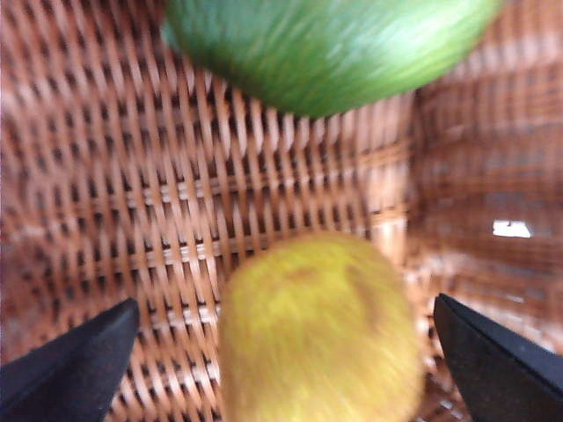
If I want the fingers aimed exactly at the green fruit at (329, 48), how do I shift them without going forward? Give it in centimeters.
Right by 0.8 centimetres; up by 7.4 centimetres.
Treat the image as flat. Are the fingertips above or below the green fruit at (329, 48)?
Below.
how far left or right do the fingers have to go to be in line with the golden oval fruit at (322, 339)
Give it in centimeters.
Right by 0.7 centimetres.
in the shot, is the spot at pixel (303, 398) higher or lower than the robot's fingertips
Lower.
